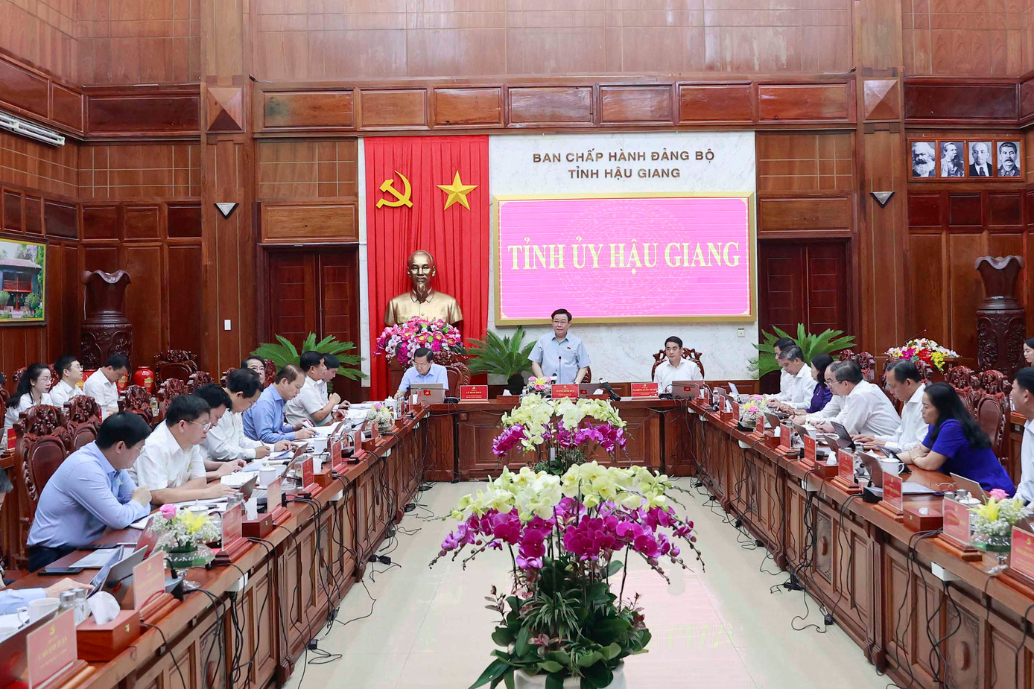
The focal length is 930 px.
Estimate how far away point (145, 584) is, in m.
2.332
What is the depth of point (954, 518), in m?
2.859
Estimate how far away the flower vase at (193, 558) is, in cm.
265.8
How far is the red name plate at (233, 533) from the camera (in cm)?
302.5
